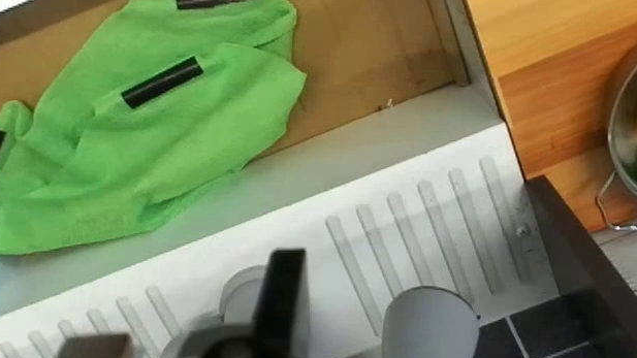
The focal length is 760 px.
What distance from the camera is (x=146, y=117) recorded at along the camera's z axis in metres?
0.472

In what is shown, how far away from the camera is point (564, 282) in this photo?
15.76 inches

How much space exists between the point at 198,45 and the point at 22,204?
156 mm

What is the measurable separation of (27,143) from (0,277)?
3.36 inches

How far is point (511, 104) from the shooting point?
0.384 meters

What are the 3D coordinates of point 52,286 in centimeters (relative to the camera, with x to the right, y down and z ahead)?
(-15.5, 6.3, 46.1)

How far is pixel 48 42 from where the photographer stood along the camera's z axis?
1.555 feet

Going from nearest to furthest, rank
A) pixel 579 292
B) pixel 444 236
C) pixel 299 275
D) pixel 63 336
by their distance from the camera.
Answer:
pixel 299 275, pixel 579 292, pixel 444 236, pixel 63 336

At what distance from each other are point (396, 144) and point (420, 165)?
0.102 ft

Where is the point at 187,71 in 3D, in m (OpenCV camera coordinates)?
(-0.076, -0.063, 0.457)

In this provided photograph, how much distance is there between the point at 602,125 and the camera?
1.262 ft

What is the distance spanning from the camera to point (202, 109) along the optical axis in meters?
0.462

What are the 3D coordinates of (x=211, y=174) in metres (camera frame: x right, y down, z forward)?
(-0.065, -0.002, 0.471)

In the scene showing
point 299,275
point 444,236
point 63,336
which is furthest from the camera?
point 63,336

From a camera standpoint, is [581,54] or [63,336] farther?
[63,336]

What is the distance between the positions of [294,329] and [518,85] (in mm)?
283

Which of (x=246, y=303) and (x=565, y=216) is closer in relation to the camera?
(x=565, y=216)

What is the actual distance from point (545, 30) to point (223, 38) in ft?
0.629

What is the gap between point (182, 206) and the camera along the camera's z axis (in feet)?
1.578

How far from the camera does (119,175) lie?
0.480 metres

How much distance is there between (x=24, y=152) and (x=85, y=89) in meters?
0.058

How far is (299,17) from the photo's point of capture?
471mm

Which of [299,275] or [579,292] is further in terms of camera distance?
[579,292]
